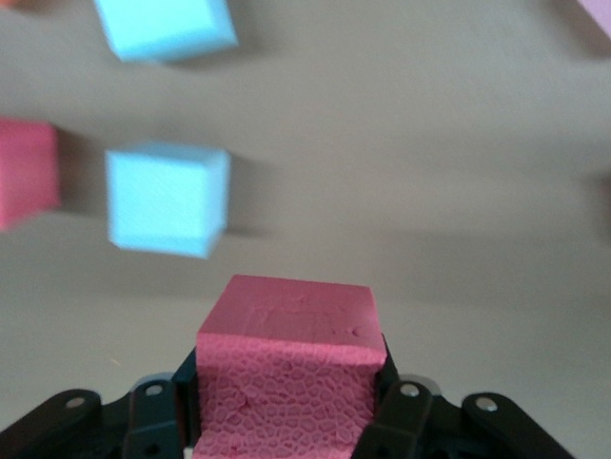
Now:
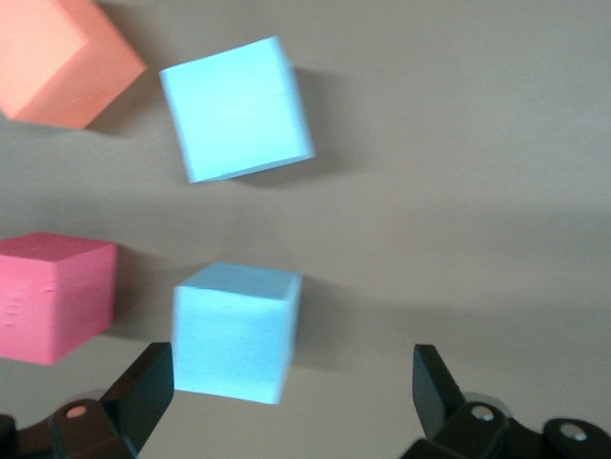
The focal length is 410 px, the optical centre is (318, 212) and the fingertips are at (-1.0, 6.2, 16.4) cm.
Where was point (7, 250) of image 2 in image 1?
out of view
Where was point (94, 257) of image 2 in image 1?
[32, 136]
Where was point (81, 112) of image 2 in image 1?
out of view
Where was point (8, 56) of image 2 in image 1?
out of view
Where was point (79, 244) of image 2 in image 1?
[17, 123]
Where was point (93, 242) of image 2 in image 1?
[30, 122]
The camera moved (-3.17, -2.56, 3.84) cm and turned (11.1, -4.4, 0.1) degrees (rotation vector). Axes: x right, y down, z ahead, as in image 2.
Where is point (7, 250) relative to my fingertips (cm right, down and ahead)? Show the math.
Match in image 1: out of view, so can't triangulate
Depth by eye ≈ 23.9 cm
Right of the camera ≈ -18.3 cm
Down from the camera ≈ 2.3 cm
Offset = (right, down, depth) - fingertips = (-18.3, 2.3, 23.9) - (-1.0, 6.2, 16.4) = (-17.3, -3.9, 7.5) cm
Between the fingers? no
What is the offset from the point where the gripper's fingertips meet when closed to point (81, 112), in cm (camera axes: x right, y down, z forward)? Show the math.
Match in image 1: out of view, so can't triangulate
Depth by eye ≈ 26.0 cm
Right of the camera ≈ -15.2 cm
Down from the camera ≈ -6.4 cm
Offset = (right, down, depth) - fingertips = (-15.2, -6.4, 26.0) - (-1.0, 6.2, 16.4) = (-14.2, -12.6, 9.6) cm
Between the fingers? no
